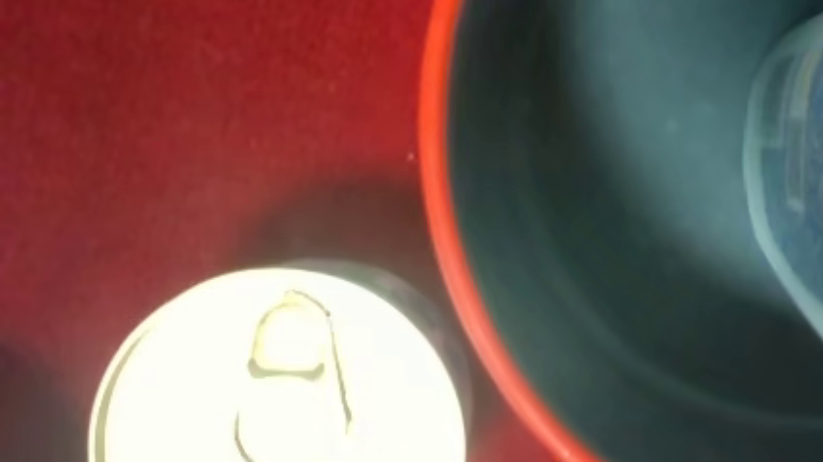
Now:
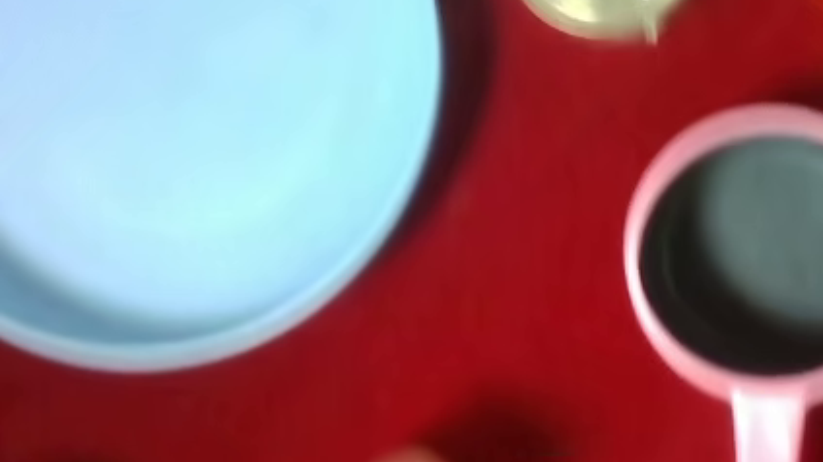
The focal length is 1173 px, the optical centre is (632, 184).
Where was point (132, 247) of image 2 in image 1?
out of view
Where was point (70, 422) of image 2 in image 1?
out of view
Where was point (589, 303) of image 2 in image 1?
out of view
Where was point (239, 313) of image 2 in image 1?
out of view
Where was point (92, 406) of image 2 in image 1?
out of view
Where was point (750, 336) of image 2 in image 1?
out of view
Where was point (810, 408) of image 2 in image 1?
out of view
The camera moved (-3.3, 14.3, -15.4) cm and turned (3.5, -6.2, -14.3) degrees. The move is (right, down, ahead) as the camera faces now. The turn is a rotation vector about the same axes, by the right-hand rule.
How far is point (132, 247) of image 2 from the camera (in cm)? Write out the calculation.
Match in image 1: out of view, so can't triangulate
Estimated depth ≈ 41.2 cm
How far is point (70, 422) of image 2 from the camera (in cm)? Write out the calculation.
Match in image 1: out of view, so can't triangulate
Estimated depth ≈ 41.7 cm
